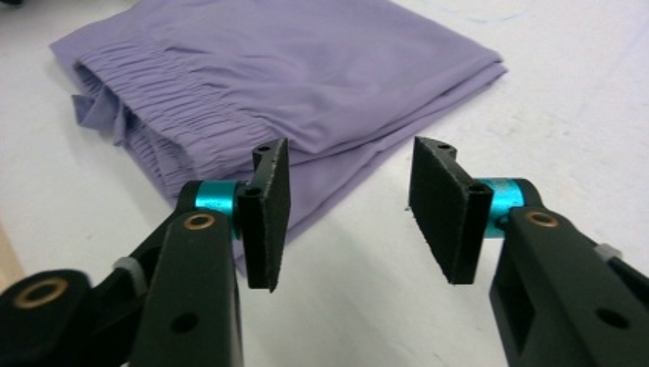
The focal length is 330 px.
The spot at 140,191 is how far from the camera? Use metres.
Approx. 0.171 metres.
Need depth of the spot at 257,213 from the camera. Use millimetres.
Approx. 79 millimetres.
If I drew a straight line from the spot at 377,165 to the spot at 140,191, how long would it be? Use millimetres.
Approx. 124 millimetres.
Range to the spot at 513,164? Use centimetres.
Approx. 17.3 centimetres.
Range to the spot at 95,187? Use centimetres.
Approx. 17.4 centimetres.
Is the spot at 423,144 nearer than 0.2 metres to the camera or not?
Yes.
